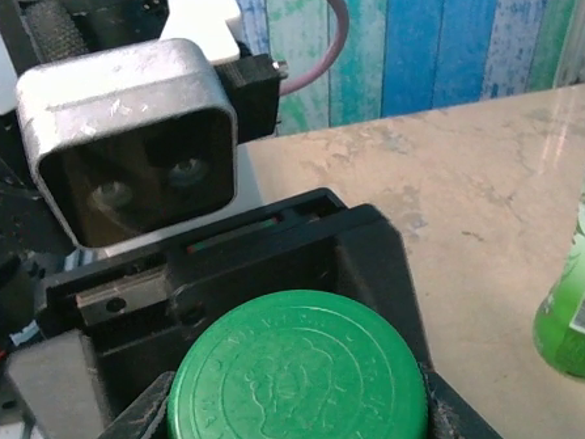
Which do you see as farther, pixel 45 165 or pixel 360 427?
pixel 45 165

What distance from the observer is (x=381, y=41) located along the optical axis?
27.88 inches

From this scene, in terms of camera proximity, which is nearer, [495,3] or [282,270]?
[282,270]

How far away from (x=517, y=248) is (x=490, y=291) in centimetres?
6.7

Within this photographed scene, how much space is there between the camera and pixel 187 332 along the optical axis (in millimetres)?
147

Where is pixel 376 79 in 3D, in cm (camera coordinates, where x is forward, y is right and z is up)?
(74.1, 12.1, 20.2)

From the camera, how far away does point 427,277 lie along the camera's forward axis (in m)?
0.467

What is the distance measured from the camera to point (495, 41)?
749mm

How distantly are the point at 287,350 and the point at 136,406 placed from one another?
24 millimetres

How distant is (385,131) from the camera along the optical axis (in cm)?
67.7

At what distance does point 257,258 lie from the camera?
0.147 meters

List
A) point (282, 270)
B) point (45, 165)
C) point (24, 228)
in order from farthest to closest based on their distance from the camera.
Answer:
point (24, 228), point (282, 270), point (45, 165)

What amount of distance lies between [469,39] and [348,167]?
0.968 feet

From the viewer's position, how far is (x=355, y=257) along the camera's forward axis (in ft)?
0.482

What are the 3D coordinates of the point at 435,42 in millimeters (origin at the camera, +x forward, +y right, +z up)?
(728, 202, 251)

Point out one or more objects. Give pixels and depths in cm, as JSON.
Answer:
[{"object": "green cap", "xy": [295, 417], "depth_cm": 7.4}]

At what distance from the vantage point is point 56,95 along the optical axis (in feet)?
0.328

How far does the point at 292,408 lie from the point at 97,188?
6.3cm
